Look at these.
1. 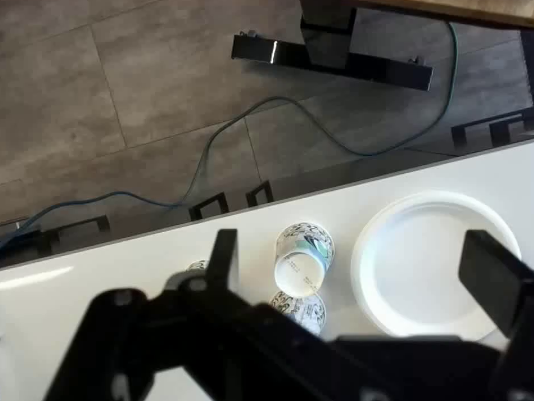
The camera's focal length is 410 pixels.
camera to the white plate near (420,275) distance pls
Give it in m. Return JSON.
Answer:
{"value_m": 0.59}
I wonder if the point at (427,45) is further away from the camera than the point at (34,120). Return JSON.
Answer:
{"value": false}
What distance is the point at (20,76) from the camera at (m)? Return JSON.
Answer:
{"value_m": 1.58}
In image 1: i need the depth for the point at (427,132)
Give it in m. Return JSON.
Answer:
{"value_m": 1.36}
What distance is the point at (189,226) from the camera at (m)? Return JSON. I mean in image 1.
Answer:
{"value_m": 0.64}
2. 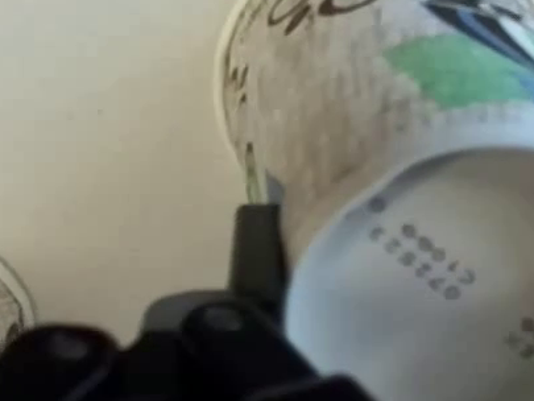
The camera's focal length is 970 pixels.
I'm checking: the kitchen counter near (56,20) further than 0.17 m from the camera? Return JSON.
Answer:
{"value": true}
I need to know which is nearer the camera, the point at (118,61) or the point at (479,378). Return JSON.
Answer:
{"value": "point at (479,378)"}
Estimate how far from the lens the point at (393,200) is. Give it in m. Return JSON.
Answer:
{"value_m": 0.14}
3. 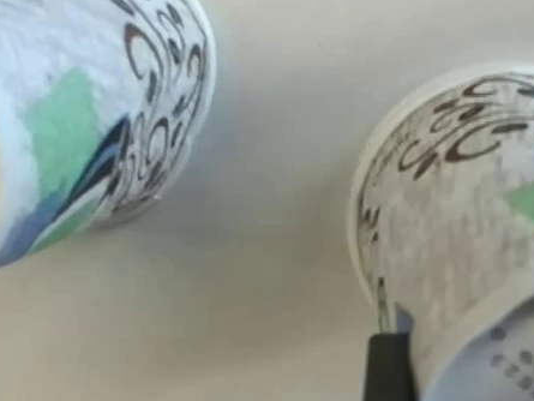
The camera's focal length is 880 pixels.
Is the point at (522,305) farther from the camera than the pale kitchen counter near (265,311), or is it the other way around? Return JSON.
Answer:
{"value": "pale kitchen counter near (265,311)"}
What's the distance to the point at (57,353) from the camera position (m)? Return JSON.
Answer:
{"value_m": 0.29}
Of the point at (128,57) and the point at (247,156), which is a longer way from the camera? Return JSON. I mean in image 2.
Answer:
{"value": "point at (128,57)"}
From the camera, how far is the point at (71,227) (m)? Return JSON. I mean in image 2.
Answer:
{"value_m": 0.26}
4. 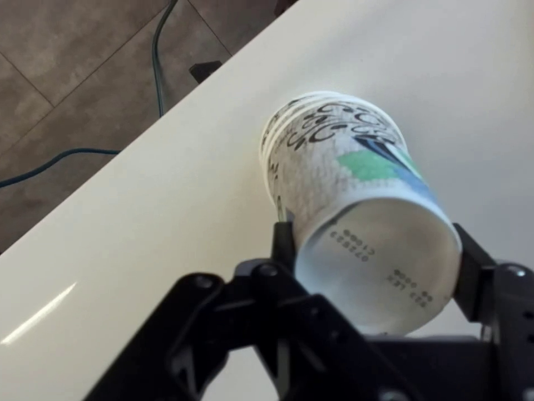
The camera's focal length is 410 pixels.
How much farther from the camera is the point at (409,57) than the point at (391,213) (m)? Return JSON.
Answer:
{"value_m": 0.14}
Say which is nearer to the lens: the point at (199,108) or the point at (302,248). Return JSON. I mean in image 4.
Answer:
{"value": "point at (302,248)"}
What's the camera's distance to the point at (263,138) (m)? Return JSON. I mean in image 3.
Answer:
{"value_m": 0.27}
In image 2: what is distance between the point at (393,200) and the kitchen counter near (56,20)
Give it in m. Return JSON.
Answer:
{"value_m": 0.13}
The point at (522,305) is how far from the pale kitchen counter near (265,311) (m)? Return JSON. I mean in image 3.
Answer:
{"value_m": 0.16}
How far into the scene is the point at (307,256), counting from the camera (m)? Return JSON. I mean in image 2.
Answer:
{"value_m": 0.14}
